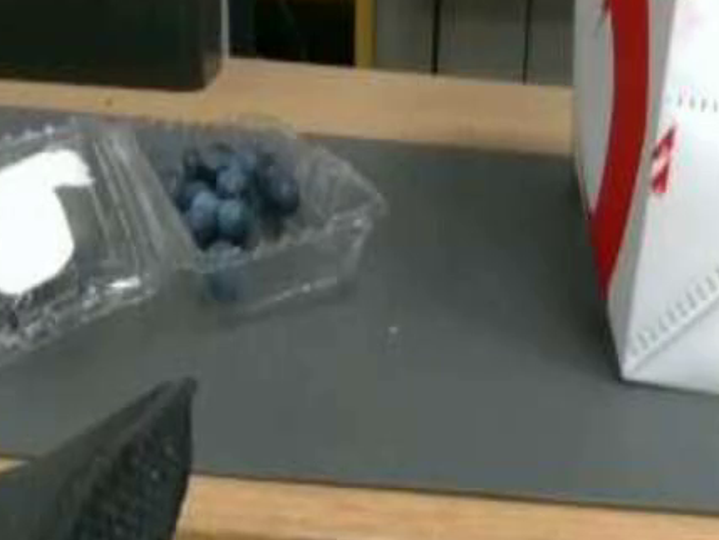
Q: Please determine whether the spot at (129,467) is closer to the camera than the spot at (530,510).
A) Yes
B) No
A: A)
Q: Please determine whether the spot at (242,443) is closer to the camera than the spot at (379,339).
A) Yes
B) No
A: A)
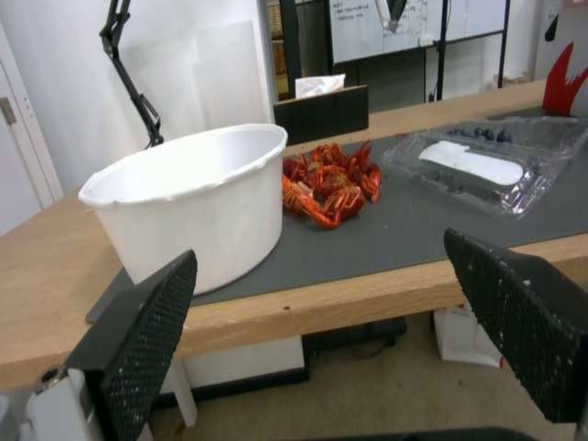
Q: Please determine whether the spot at (452,354) is closer to the camera than the spot at (16,378).
A) No
B) Yes
A: A)
Q: Please determine whether the round white bowl located at (196,199) is closer to the camera than the spot at (66,205).
A) No
B) Yes
A: B)
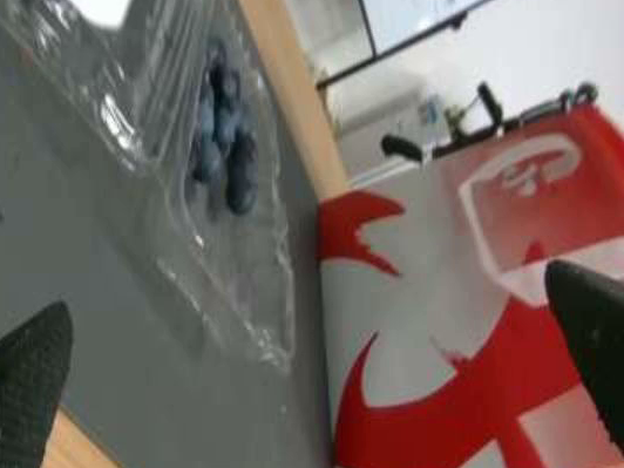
Q: Please determine whether the spot at (20,401) is closer to the camera than the spot at (217,195).
A) Yes
B) No
A: A)
Q: Please determine whether the spot at (183,72) is closer to the camera than the spot at (147,170).
A) Yes
B) No
A: B)
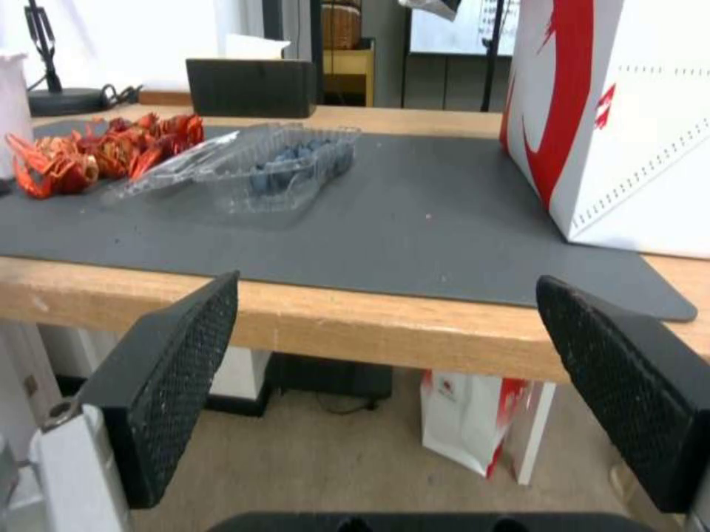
Q: Please determine whether the crayfish located at (150,155) is closer to the camera than the spot at (559,334).
A) Yes
B) No
A: B)
Q: Please determine whether the spot at (262,384) is closer to the camera than the spot at (199,308).
A) Yes
B) No
A: B)
